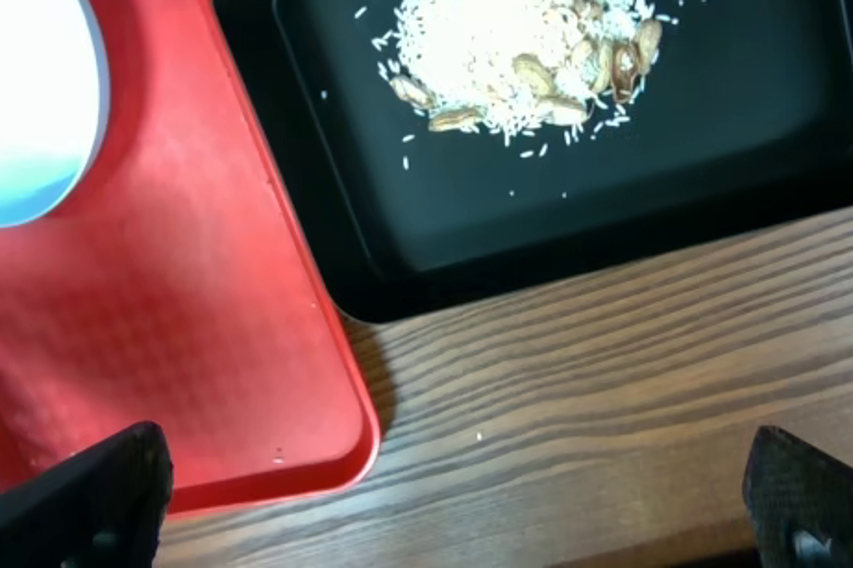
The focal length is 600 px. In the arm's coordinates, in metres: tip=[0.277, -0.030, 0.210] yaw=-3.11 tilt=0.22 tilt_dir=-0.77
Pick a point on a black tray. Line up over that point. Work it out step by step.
Black tray: pixel (781, 132)
Where the gripper would land: (526, 189)
Offset right in the picture: about 0.116 m
Offset up in the picture: about 0.031 m
Picture right, in the arm's axes = (cos(yaw), sin(yaw)) = (cos(-3.11), sin(-3.11)) = (-1.000, -0.032)
Picture up, in the arm's axes = (-sin(yaw), cos(yaw)) = (0.032, -1.000)
Move = offset right * picture right + offset up * picture up = 0.116 * (-1.000, -0.032) + 0.031 * (0.032, -1.000) = (-0.115, -0.035) m
Target = tip + move = (0.277, -0.030) + (-0.115, -0.035) = (0.162, -0.065) m
Distance to move = sqrt((-0.115)^2 + (-0.035)^2) = 0.120 m
Lined up before moving (within 0.02 m)? 0.120 >= 0.02, so no
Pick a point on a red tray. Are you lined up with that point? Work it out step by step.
Red tray: pixel (126, 311)
Where the gripper would land: (526, 189)
Offset right in the picture: about -0.242 m
Offset up in the picture: about -0.088 m
Picture right, in the arm's axes = (cos(yaw), sin(yaw)) = (cos(-3.11), sin(-3.11)) = (-1.000, -0.032)
Picture up, in the arm's axes = (-sin(yaw), cos(yaw)) = (0.032, -1.000)
Move = offset right * picture right + offset up * picture up = -0.242 * (-1.000, -0.032) + (-0.088) * (0.032, -1.000) = (0.239, 0.096) m
Target = tip + move = (0.277, -0.030) + (0.239, 0.096) = (0.516, 0.066) m
Distance to move = sqrt(0.239^2 + 0.096^2) = 0.258 m
Lined up (within 0.02 m)? 0.258 >= 0.02, so no
